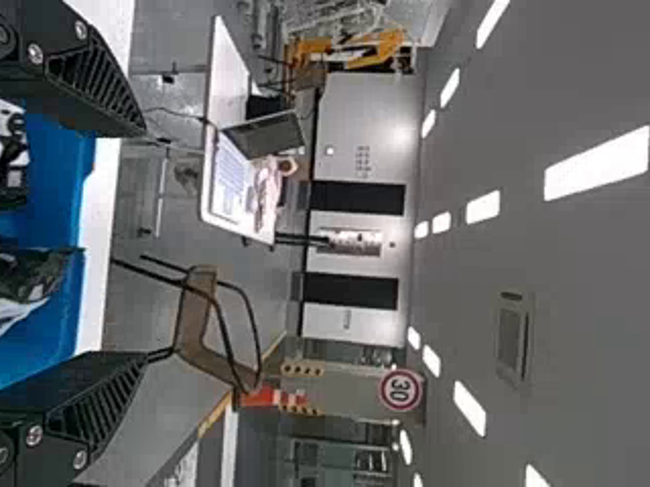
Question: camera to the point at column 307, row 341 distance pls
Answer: 1060 cm

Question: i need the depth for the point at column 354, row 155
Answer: 997 cm

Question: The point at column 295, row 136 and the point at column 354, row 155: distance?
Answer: 866 cm

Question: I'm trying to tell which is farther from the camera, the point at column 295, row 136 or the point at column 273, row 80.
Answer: the point at column 273, row 80

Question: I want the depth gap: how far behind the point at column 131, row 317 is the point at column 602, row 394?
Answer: 56 cm

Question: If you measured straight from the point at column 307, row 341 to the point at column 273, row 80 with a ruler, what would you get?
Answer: 686 cm

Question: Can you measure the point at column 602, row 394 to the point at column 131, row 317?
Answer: 288 cm

